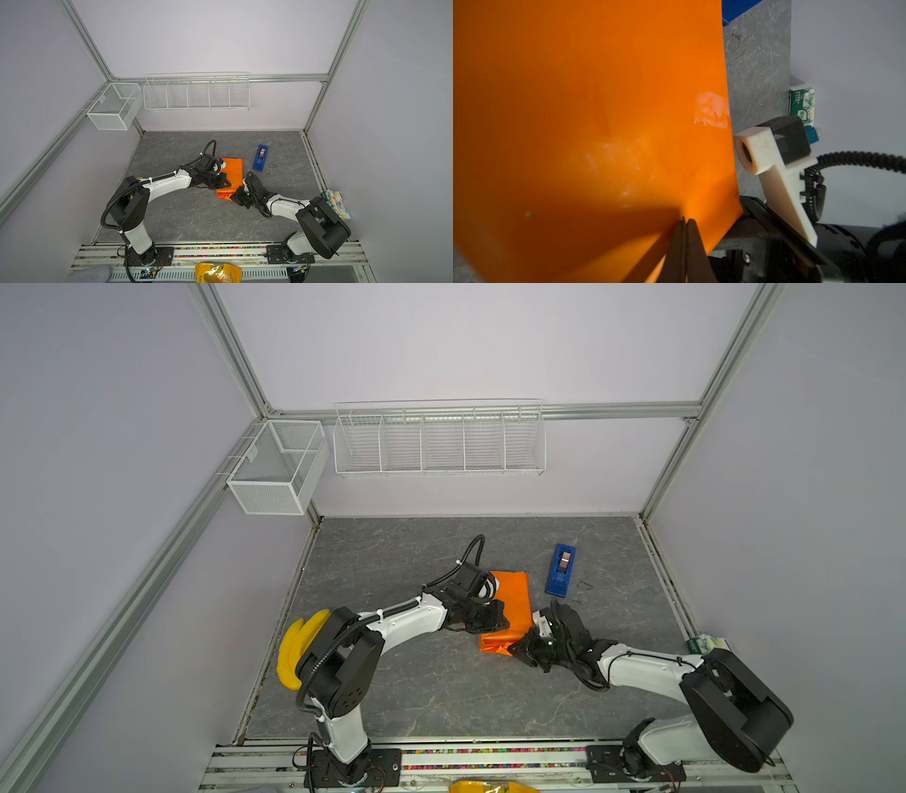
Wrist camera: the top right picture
Estimate how far the paper at 587,110 sits to the left or right of the gripper tips.
[a] 33 millimeters right
[b] 33 millimeters left

[b] 33 millimeters left

Vertically, in the gripper's view, how far is the paper at 587,110 from the jaws' center line?
[a] 71 millimeters up
[b] 71 millimeters down

[a] 71 millimeters up

how far away is the paper at 587,110 from the camera in this shot
[a] 56 millimeters
[b] 31 millimeters

[a] 56 millimeters

